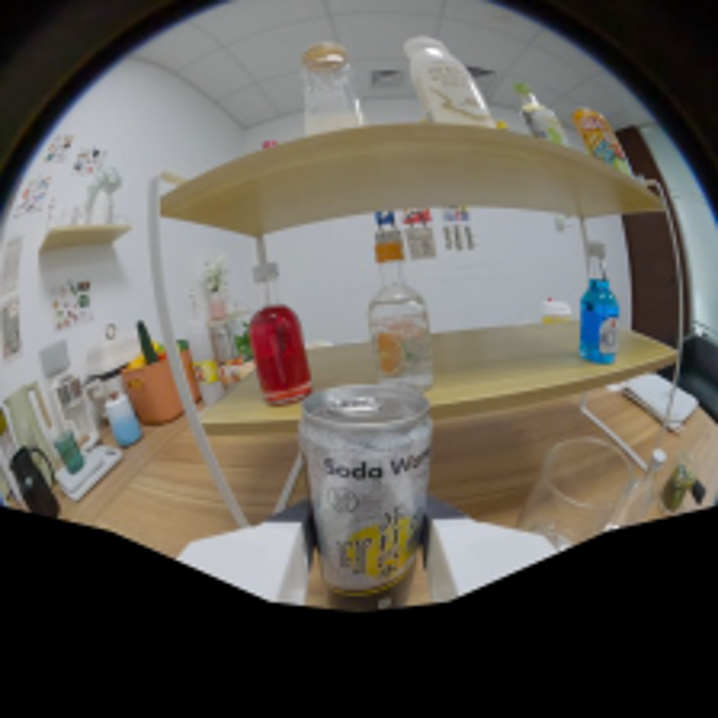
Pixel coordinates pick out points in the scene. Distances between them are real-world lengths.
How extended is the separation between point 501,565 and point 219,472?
0.203m

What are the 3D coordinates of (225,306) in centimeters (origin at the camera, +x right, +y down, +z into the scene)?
(-69.5, -28.7, 132.8)

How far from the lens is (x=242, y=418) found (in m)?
0.180

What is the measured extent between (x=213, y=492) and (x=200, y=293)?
125.6 centimetres

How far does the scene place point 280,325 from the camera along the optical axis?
179 mm

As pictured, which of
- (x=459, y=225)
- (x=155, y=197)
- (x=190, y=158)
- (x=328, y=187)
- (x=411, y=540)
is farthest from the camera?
(x=459, y=225)

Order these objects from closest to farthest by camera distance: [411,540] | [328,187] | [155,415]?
[411,540] → [328,187] → [155,415]

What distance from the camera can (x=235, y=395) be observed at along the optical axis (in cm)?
22.5

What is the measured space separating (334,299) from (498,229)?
4.376ft

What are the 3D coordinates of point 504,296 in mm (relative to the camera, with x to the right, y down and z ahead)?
(1082, -480, 1847)

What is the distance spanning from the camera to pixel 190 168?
1.036 m

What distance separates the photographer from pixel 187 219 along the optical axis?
0.175 m

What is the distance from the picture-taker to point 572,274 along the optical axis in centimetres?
173.1

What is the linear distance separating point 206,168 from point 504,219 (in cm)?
207.6

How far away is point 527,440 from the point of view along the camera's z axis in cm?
33.5

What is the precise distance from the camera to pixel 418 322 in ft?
0.548

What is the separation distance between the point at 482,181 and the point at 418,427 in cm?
22.6

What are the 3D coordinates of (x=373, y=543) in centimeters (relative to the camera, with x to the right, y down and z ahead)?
(0.5, 6.6, 8.6)

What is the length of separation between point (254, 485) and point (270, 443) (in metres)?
0.109

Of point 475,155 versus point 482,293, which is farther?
point 482,293

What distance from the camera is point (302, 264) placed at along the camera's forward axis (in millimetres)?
1900

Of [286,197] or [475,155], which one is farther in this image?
[286,197]
